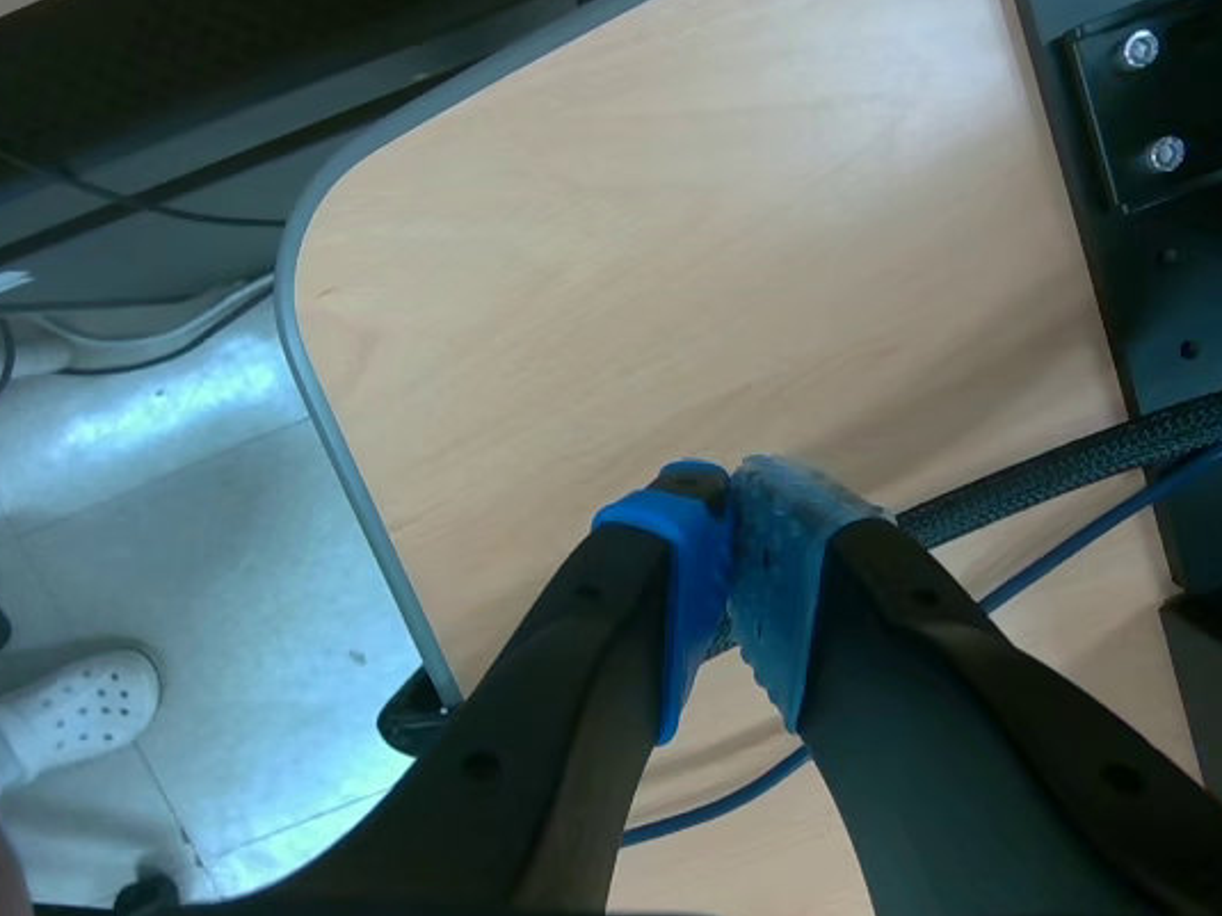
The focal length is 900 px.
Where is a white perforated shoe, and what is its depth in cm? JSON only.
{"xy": [49, 711], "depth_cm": 93.0}
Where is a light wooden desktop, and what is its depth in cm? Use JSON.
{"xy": [711, 199], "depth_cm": 26.6}
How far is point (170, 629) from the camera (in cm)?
99.2
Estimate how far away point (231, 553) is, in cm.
97.8
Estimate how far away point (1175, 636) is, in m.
0.292
